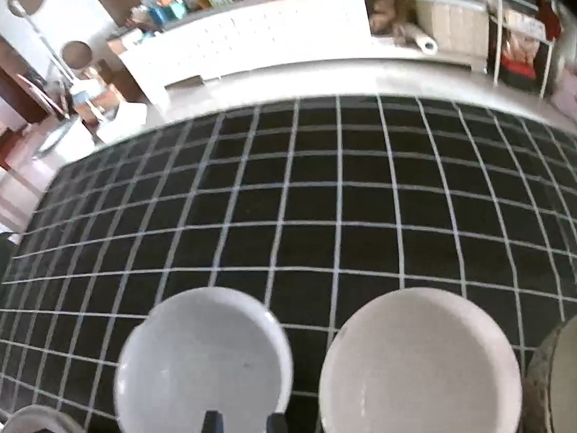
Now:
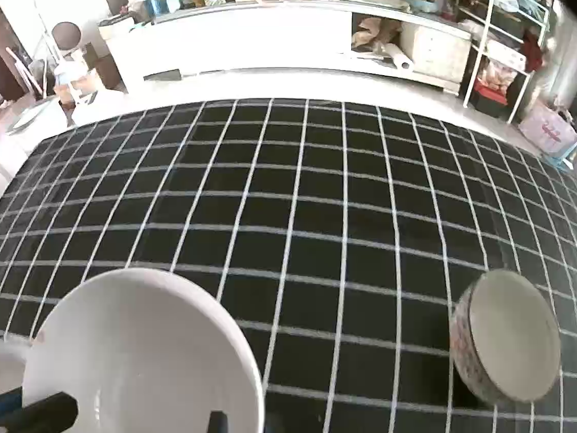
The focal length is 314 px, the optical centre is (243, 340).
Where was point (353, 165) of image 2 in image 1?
[402, 175]
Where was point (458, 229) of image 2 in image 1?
[527, 247]
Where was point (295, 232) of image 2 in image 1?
[342, 271]
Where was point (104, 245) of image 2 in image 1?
[128, 293]
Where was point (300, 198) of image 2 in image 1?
[345, 224]
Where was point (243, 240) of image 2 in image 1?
[281, 287]
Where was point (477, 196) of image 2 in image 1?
[541, 201]
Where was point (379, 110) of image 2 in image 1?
[419, 102]
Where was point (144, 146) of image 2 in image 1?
[162, 171]
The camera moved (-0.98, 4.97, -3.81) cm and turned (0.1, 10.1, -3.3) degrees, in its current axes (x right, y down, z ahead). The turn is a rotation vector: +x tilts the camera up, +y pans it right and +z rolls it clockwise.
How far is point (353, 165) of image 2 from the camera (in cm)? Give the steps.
In image 1: (402, 175)
Lens distortion: too large to triangulate
Depth by eye: about 29.7 cm
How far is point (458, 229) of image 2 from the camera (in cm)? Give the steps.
In image 1: (527, 247)
Lens distortion: too large to triangulate
Depth by eye: about 25.6 cm
